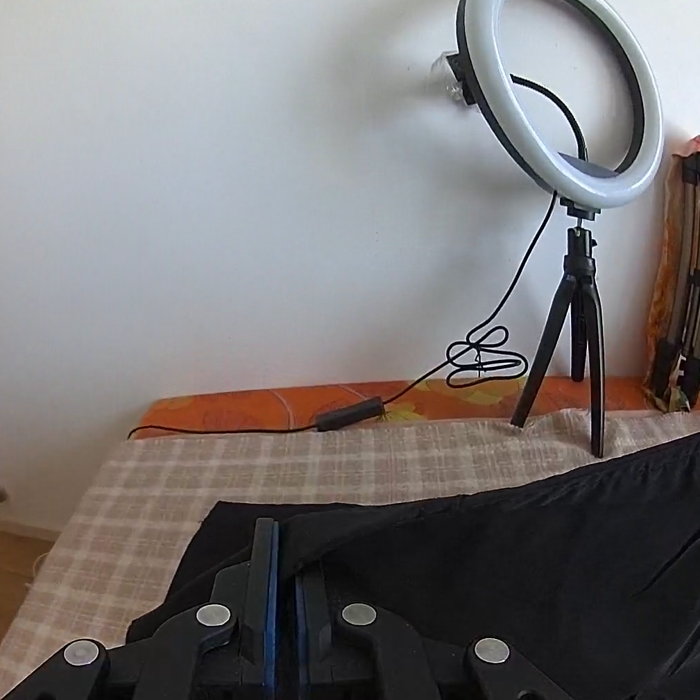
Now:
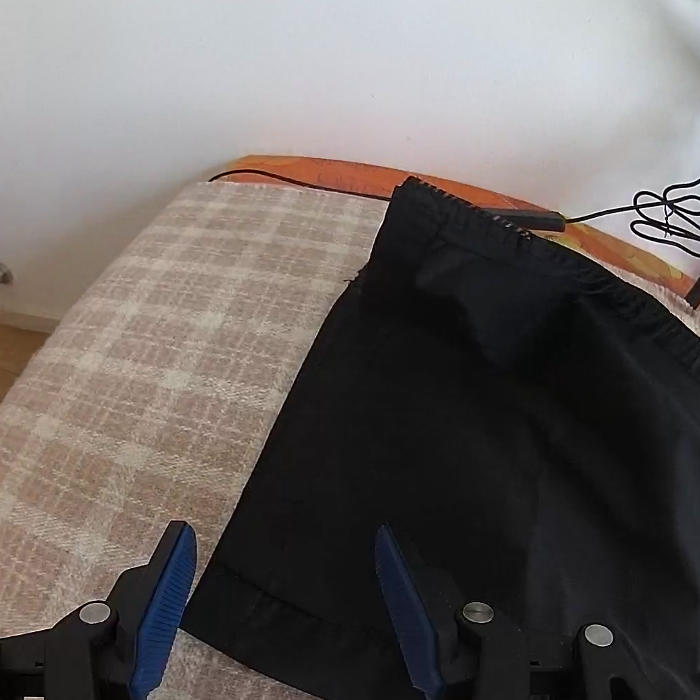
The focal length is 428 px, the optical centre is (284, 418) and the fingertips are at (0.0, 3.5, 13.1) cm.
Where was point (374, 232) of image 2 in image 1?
[229, 472]
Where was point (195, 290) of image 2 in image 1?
[116, 540]
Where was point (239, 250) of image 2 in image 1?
[143, 504]
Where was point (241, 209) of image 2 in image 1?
[145, 465]
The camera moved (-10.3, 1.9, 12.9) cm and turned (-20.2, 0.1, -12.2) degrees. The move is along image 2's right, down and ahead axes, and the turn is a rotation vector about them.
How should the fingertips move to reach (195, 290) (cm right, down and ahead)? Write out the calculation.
Match in image 1: (116, 540)
Lens distortion: too large to triangulate
Depth ≈ 21.6 cm
Right of the camera ≈ -4.7 cm
Down from the camera ≈ -6.8 cm
From the fingertips = (right, down, depth) − fingertips = (-4.7, -6.8, 21.6) − (0.0, 3.5, 13.1) = (-4.7, -10.3, 8.5) cm
If I closed now, would that point be between the fingertips? no
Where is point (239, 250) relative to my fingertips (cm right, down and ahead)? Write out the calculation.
Match in image 1: (143, 504)
Lens distortion: too large to triangulate
Depth ≈ 23.8 cm
Right of the camera ≈ -2.6 cm
Down from the camera ≈ -9.9 cm
From the fingertips = (right, down, depth) − fingertips = (-2.6, -9.9, 23.8) − (0.0, 3.5, 13.1) = (-2.6, -13.4, 10.7) cm
If I closed now, would that point be between the fingertips? no
